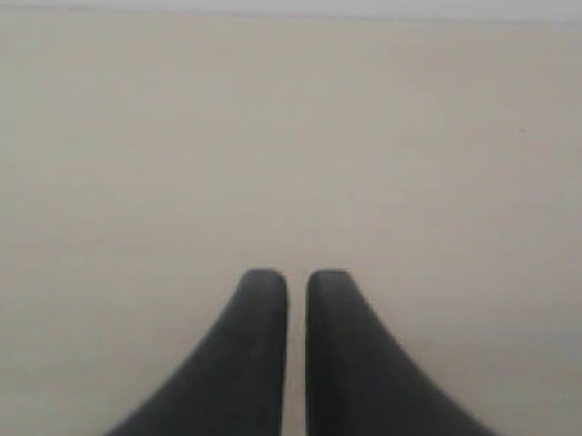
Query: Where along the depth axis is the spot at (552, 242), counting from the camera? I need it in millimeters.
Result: 449
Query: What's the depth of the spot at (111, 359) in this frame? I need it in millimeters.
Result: 381
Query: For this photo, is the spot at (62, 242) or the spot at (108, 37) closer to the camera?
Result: spot at (62, 242)
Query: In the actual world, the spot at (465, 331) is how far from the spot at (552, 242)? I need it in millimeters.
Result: 89
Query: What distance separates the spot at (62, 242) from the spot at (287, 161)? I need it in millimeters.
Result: 143
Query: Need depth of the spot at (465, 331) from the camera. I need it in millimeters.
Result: 396
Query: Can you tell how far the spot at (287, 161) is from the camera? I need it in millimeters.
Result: 509
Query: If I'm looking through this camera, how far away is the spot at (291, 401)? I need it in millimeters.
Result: 114
